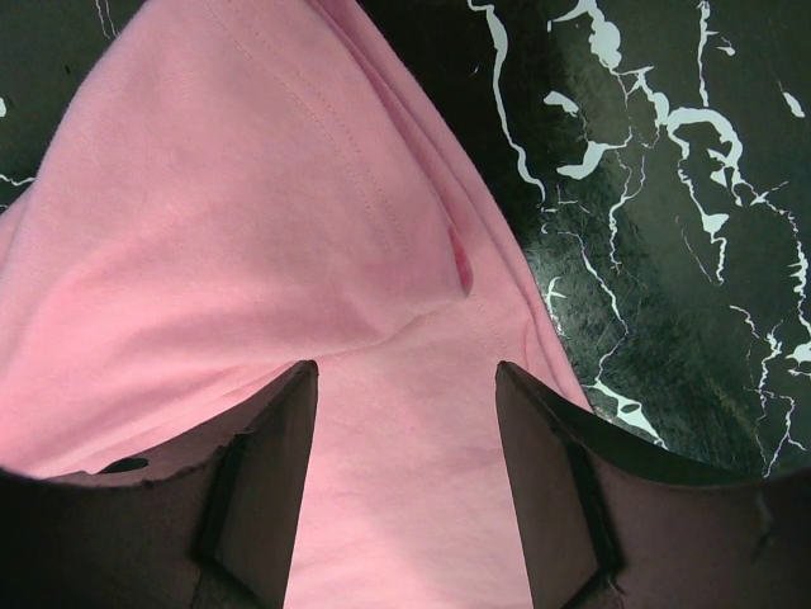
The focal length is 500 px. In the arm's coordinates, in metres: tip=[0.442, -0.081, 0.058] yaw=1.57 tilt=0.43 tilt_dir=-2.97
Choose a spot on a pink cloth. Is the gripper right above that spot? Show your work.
Pink cloth: at (255, 202)
Spot straight below the gripper: (412, 326)
Error right in the picture ≈ -0.055 m
Error up in the picture ≈ 0.042 m
Picture right, in the arm's axes = (cos(yaw), sin(yaw)) = (cos(1.57), sin(1.57)) = (0.001, 1.000)
Picture up, in the arm's axes = (-sin(yaw), cos(yaw)) = (-1.000, 0.001)
Move = error right * picture right + error up * picture up = -0.055 * (0.001, 1.000) + 0.042 * (-1.000, 0.001) = (-0.042, -0.055) m
New position = tip + move = (0.442, -0.081) + (-0.042, -0.055) = (0.400, -0.136) m
Distance to move = sqrt((-0.042)^2 + (-0.055)^2) = 0.069 m
Lined up (within 0.02 m)? 0.069 >= 0.02, so no
